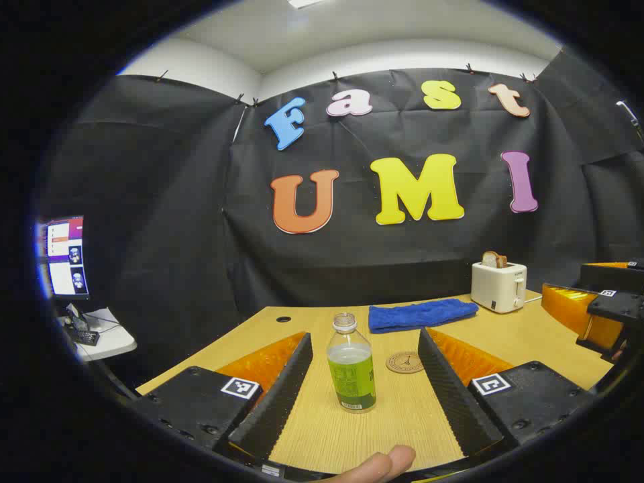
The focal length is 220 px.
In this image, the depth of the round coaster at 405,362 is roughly 32.4 centimeters.
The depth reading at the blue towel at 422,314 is 50.9 centimeters.
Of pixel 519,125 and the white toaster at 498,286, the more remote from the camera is pixel 519,125.
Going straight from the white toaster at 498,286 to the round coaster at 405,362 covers 37.2 centimeters.
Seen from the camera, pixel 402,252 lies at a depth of 69.0 centimeters.
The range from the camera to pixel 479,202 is 61.5 centimeters.
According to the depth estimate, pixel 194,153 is 74.6 centimeters from the camera.
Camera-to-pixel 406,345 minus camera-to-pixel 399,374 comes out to 10.4 centimeters.
